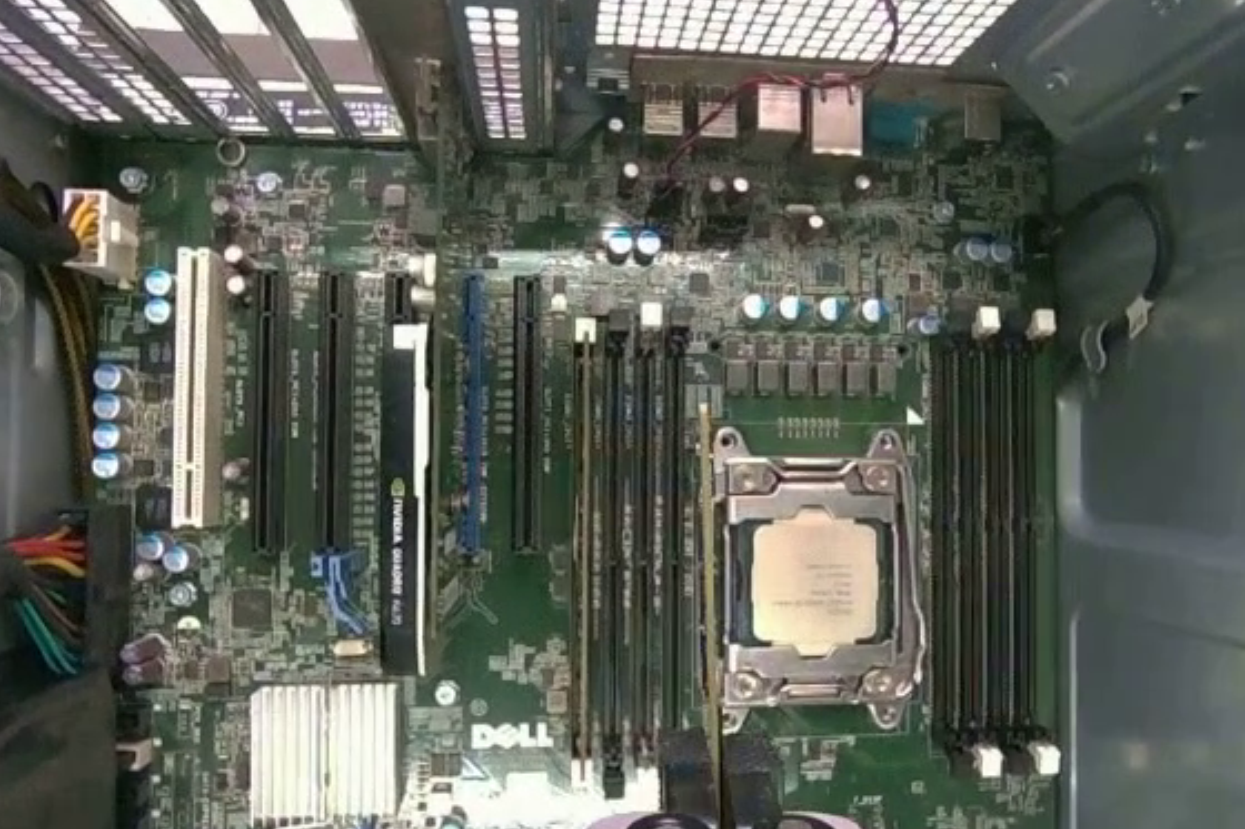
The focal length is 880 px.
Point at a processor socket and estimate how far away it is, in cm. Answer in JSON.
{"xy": [823, 621], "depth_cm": 29.4}
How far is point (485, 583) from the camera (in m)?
0.29
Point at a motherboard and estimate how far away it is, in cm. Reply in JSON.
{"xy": [525, 467], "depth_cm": 28.9}
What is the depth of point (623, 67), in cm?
27.1
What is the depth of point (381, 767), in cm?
27.5
